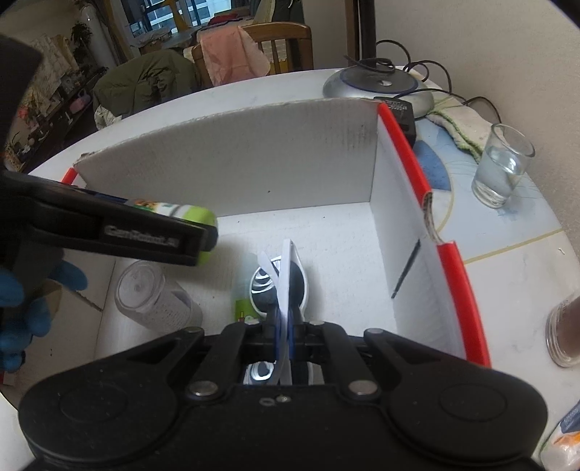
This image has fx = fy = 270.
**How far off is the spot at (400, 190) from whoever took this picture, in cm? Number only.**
15.4

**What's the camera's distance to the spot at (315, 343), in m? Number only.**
0.097

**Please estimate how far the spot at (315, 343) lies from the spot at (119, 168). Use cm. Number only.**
22.6

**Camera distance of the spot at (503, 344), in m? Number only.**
0.160

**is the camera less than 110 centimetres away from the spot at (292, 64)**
no

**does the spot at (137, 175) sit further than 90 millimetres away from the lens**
yes

